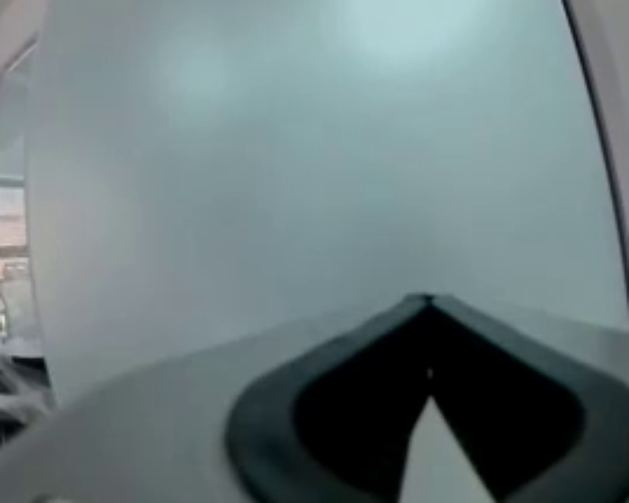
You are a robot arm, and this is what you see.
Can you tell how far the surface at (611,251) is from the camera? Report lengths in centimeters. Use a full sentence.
The surface at (611,251) is at a depth of 54.9 centimeters.
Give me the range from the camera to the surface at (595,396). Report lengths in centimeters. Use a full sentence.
From the lens, the surface at (595,396) is about 5.6 centimeters away.
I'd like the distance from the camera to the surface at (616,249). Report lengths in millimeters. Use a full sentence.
From where the picture was taken, the surface at (616,249) is about 545 millimeters away.
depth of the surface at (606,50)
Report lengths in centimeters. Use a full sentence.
The z-distance from the camera to the surface at (606,50) is 42.9 centimeters.
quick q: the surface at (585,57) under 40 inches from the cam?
Yes.
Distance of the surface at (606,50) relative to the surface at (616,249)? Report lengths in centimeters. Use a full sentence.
The surface at (616,249) and the surface at (606,50) are 39.7 centimeters apart.
